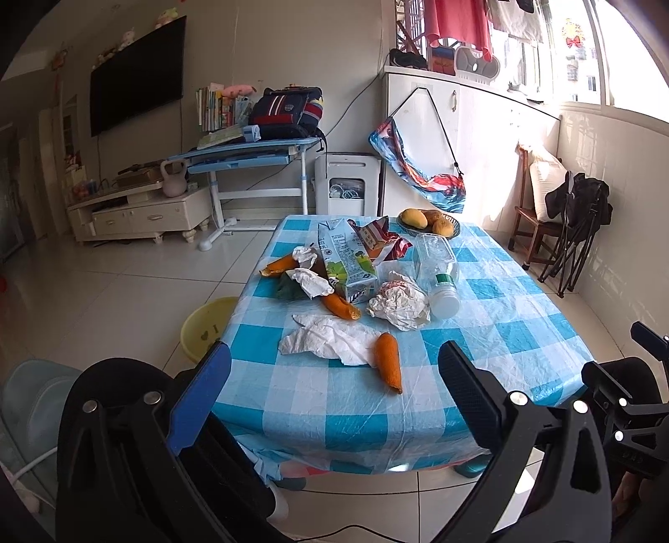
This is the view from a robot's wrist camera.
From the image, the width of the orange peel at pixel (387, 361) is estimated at 26 mm.
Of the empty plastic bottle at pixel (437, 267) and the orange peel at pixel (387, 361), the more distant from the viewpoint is the empty plastic bottle.
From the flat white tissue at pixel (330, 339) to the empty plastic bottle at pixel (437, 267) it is 179 mm.
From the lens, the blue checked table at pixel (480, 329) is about 290 mm away.
